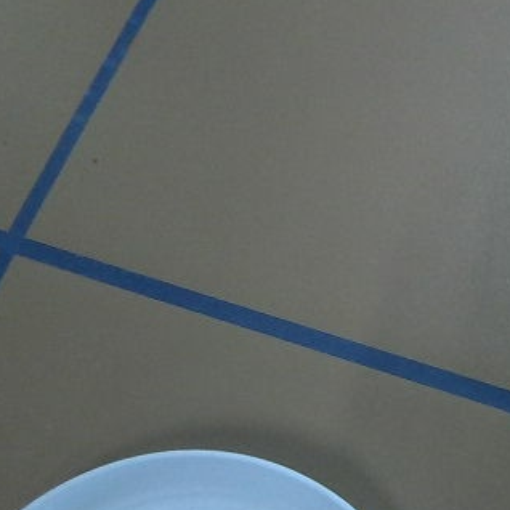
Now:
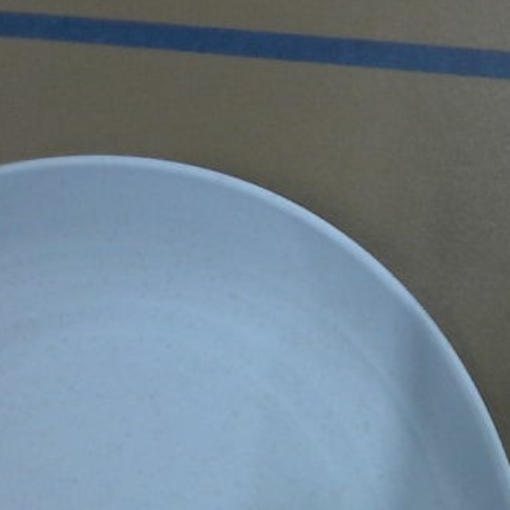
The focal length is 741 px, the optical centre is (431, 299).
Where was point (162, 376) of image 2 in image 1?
out of view
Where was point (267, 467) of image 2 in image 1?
out of view
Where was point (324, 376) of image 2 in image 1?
out of view
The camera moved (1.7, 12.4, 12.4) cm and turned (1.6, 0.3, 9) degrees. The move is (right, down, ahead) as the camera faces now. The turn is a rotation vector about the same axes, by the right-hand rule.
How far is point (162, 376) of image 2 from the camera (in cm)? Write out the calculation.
Same point in image 1: out of view, so can't triangulate
Depth by eye ≈ 19.6 cm
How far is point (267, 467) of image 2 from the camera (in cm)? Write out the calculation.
Same point in image 1: out of view, so can't triangulate
Depth by eye ≈ 18.6 cm
